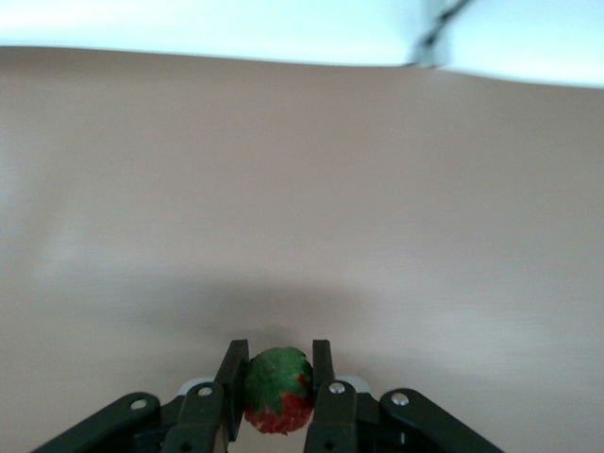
Question: depth from camera for pixel (393, 422)
A. 103 millimetres
B. 180 millimetres
C. 34 millimetres
D. 59 millimetres
Answer: A. 103 millimetres

Question: What's nearer the camera in this picture, pixel (538, 400) or pixel (54, 238)?
A. pixel (538, 400)
B. pixel (54, 238)
Answer: A. pixel (538, 400)

Question: What's the straight distance from pixel (210, 144) over to pixel (54, 238)?
A. 72 millimetres
B. 128 millimetres
Answer: B. 128 millimetres

Question: Need depth of pixel (138, 158) from the camera.
A. 365 millimetres
B. 259 millimetres
Answer: B. 259 millimetres

Question: Please compute the straight-line distance between pixel (138, 158) and pixel (393, 422).
A. 114 millimetres
B. 55 millimetres
C. 237 millimetres
D. 27 millimetres
Answer: C. 237 millimetres

